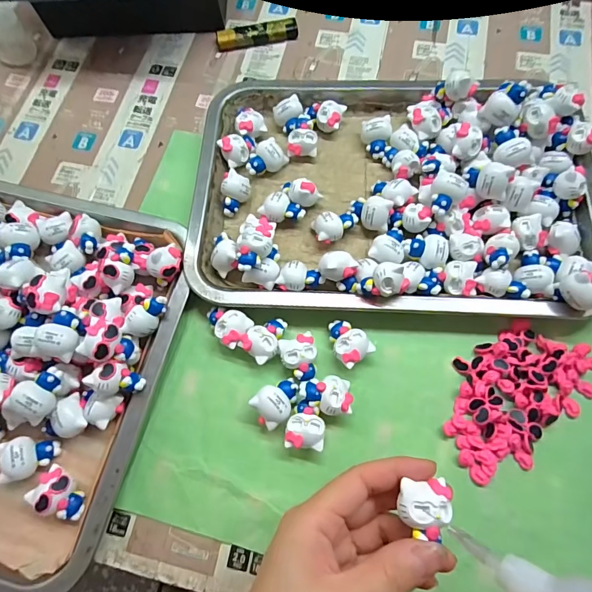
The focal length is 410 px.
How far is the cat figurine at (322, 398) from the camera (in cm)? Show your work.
Endpoints: (298, 396), (353, 396)
Real size ≈ 3.7 cm
Size in pixels = 353 − 298 = 55 px
Distance = focal length × real size / size in pixels = 410 × 3.7 / 55 = 27.6 cm
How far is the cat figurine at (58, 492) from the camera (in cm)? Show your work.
Endpoints: (39, 475), (82, 515)
Real size ≈ 3.7 cm
Size in pixels = √((82 − 39)² + (515 − 475)²) = 59 px
Distance = focal length × real size / size in pixels = 410 × 3.7 / 59 = 25.7 cm
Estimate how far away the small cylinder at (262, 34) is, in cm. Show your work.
Endpoints: (216, 42), (297, 27)
Real size ≈ 8.1 cm
Size in pixels = √((297 − 216)² + (42 − 27)²) = 82 px
Distance = focal length × real size / size in pixels = 410 × 8.1 / 82 = 40.5 cm
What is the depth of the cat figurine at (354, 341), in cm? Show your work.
Endpoints: (332, 321), (361, 360)
Real size ≈ 3.4 cm
Size in pixels = √((361 − 332)² + (360 − 321)²) = 49 px
Distance = focal length × real size / size in pixels = 410 × 3.4 / 49 = 28.4 cm
